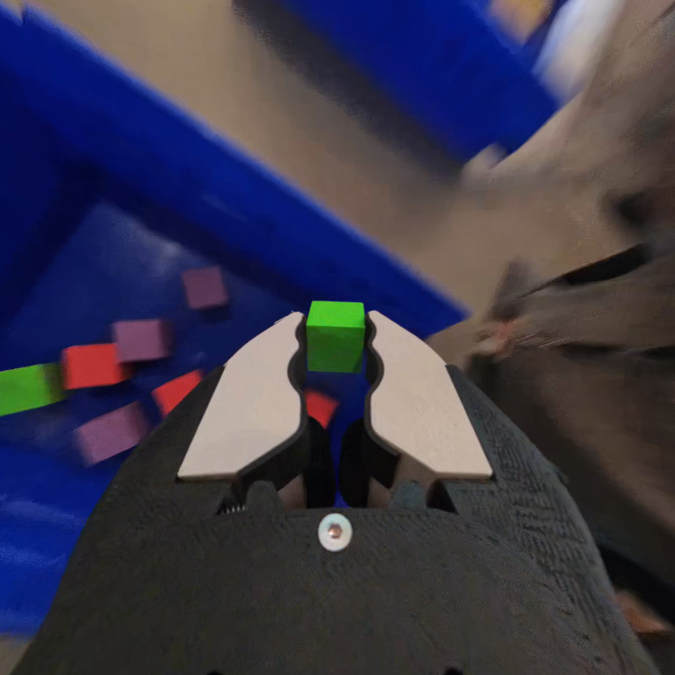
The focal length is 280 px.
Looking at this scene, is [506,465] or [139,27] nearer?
[506,465]

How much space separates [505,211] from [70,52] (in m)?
0.365

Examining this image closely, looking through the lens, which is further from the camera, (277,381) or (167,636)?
(277,381)

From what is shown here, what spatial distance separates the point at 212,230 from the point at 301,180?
0.090 meters

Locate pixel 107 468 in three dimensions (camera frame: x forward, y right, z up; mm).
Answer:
(200, -162, -93)

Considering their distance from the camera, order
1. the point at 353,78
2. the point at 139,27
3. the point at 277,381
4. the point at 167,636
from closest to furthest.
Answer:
1. the point at 167,636
2. the point at 277,381
3. the point at 139,27
4. the point at 353,78

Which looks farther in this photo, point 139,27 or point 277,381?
point 139,27

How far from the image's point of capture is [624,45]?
4.842ft

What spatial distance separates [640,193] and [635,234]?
5.9 cm

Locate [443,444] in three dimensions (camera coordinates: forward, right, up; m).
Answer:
(0.068, 0.025, -0.026)

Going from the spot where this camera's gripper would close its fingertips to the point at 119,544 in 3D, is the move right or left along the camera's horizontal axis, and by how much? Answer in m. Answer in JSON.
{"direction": "left", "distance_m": 0.039}

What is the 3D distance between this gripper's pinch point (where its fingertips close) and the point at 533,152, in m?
0.362

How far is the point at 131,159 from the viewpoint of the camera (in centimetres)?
16.9

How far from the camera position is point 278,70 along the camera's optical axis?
23.6 cm

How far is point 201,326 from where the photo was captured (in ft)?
0.721

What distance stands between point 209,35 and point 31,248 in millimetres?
205

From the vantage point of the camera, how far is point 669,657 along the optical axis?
222mm

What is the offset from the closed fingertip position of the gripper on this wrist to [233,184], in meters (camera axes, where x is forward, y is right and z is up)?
(0.008, -0.055, 0.073)

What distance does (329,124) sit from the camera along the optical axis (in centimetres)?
25.2

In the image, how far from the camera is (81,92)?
0.134m

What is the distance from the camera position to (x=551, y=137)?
0.340 metres

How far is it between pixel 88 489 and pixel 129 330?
10.4 centimetres

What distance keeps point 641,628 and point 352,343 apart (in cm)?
75.0

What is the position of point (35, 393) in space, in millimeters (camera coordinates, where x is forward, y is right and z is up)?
(167, -178, -33)

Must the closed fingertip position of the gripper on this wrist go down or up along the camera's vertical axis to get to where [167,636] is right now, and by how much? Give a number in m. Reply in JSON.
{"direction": "down", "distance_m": 0.051}

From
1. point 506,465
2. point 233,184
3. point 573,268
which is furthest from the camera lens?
point 573,268

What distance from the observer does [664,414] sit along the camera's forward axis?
265 millimetres
